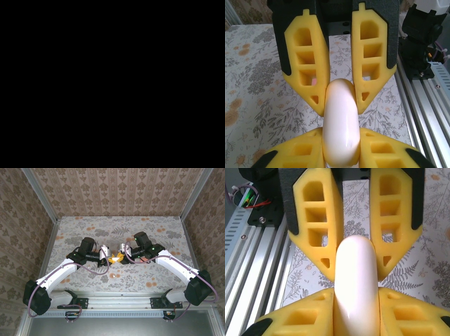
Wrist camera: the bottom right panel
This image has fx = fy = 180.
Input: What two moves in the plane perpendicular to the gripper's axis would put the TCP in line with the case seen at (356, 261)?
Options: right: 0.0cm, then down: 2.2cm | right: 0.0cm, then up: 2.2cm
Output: right: 0.0cm, then up: 2.2cm
